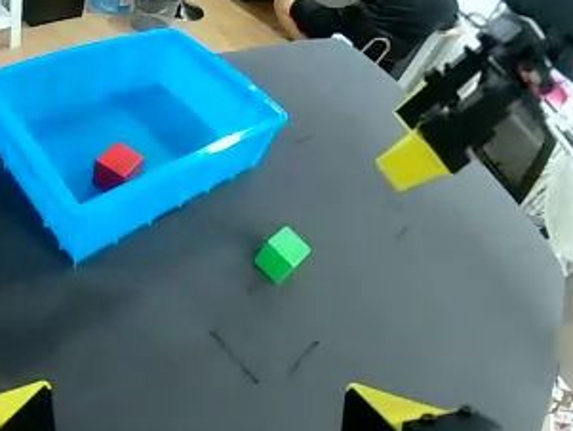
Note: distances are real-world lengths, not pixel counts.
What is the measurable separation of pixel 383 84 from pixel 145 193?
24.10 inches

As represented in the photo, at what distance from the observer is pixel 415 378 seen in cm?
34.3

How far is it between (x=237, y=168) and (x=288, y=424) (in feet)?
0.755

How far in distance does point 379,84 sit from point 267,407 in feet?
2.104

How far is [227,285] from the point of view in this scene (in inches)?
12.23

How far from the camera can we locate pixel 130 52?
35.5 cm

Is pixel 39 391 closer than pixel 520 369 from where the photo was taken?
Yes

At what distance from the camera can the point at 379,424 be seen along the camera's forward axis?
0.285 feet

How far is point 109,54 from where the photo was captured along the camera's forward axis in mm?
334

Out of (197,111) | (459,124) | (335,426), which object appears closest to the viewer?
(459,124)

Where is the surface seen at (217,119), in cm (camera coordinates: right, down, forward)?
(-6.9, -10.1, 40.8)

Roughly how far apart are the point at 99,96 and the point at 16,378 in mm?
283

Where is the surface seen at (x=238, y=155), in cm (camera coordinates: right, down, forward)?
(-4.1, -5.3, 35.0)

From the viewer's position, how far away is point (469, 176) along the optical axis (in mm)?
682

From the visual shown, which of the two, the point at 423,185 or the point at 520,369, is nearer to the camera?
the point at 520,369

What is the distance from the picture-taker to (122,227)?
0.276 meters

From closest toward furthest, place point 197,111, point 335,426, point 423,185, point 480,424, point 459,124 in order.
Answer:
1. point 480,424
2. point 459,124
3. point 335,426
4. point 197,111
5. point 423,185

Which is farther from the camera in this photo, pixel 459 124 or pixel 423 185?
pixel 423 185

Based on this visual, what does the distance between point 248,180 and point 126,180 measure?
133 millimetres

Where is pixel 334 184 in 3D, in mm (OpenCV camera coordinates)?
(55, -36, 459)

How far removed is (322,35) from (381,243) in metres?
1.690

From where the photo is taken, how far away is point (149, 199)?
275 millimetres

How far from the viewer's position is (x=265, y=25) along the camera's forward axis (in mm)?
2528
